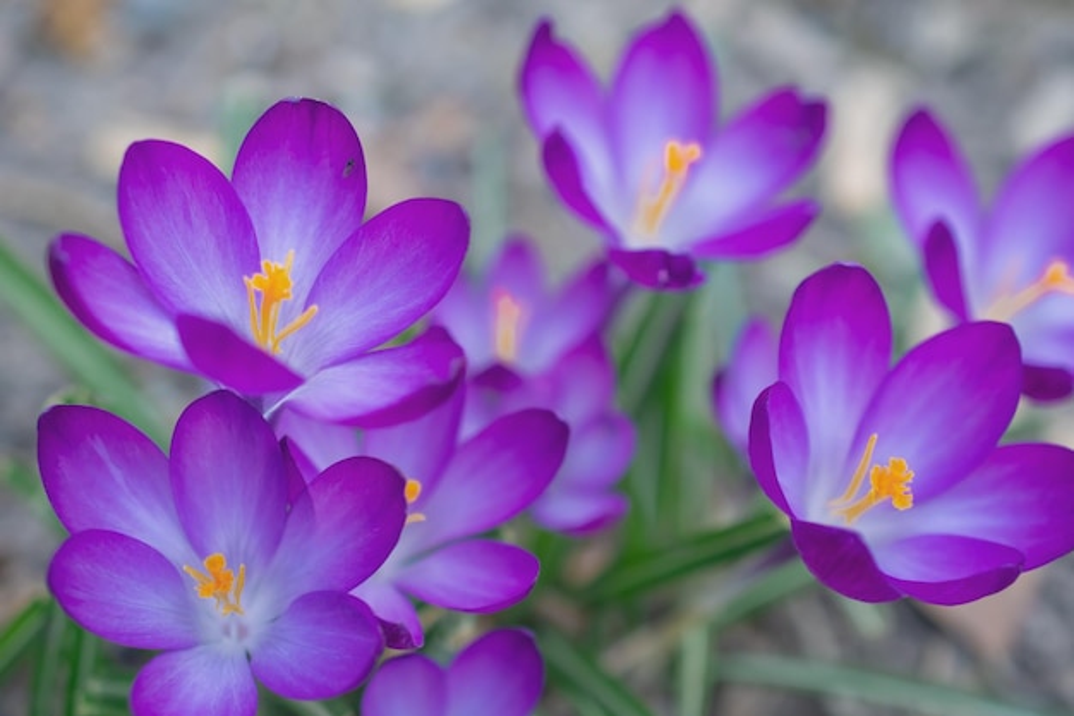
- depth of the surface at (481, 553)
Give it in centimetres. Just the number.
= 30.1
- Is the separation between the flower center located at (271, 303) and the camera under 10 centimeters?
= No
- Order the crocus petal located at (302, 184) and the surface at (639, 215) by distance to the camera: which is closest?
= crocus petal located at (302, 184)
